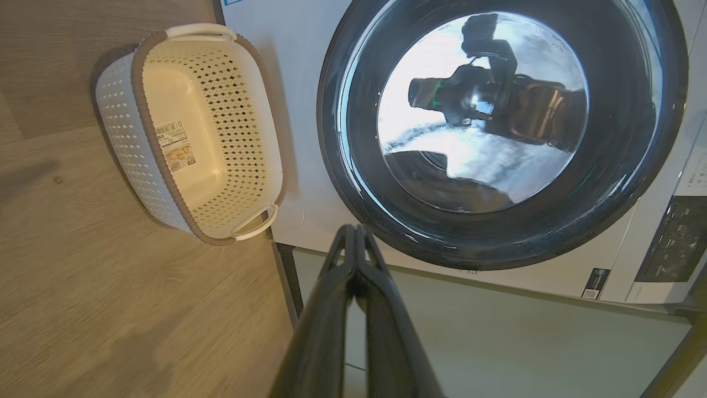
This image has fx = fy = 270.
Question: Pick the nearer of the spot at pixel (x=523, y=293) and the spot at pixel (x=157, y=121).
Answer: the spot at pixel (x=157, y=121)

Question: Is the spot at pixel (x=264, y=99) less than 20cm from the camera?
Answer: no

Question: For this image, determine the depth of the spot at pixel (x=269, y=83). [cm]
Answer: about 48.0cm

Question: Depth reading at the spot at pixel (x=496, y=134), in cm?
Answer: about 42.2cm

